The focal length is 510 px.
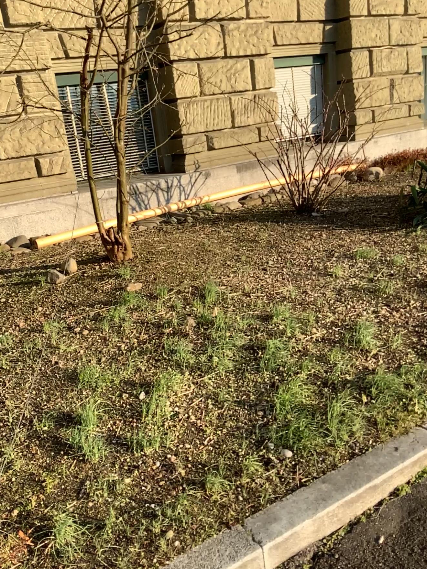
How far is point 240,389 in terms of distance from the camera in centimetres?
271

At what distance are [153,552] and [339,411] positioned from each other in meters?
1.07

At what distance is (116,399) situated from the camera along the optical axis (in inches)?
105

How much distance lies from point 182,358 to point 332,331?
0.95 meters

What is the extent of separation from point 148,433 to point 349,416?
36.8 inches

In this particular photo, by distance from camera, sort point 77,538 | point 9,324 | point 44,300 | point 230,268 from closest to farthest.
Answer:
point 77,538
point 9,324
point 44,300
point 230,268

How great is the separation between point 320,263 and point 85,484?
116 inches

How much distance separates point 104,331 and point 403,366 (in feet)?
6.06

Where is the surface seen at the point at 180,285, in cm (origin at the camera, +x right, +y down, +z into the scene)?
(-27, 1, 410)

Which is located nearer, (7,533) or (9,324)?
(7,533)

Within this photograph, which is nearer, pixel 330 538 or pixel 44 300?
pixel 330 538

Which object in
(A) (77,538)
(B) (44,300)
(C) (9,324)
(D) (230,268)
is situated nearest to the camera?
(A) (77,538)

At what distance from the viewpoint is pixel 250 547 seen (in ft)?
5.91

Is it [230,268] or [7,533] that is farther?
[230,268]

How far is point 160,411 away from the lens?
2.55 metres

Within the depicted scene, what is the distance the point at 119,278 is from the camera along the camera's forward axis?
4359mm

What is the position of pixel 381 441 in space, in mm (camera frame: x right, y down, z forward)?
(731, 682, 2271)

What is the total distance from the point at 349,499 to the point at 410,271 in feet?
8.38

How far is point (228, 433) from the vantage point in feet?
7.89

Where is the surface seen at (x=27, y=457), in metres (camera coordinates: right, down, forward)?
(-0.82, 0.76, 2.27)

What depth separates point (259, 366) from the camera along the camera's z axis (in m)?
2.89

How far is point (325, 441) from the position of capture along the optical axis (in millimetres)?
2269

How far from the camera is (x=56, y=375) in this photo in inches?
115
